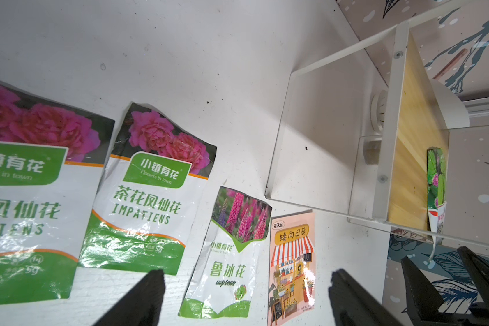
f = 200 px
How far do the fingertips need to slide left or right to match up with the seed bag at [160, 163]? Maybe 0.091 meters to the left.
What forward advance puts the fingertips level with the seed bag at [160, 163]? Around 0.122 meters forward.
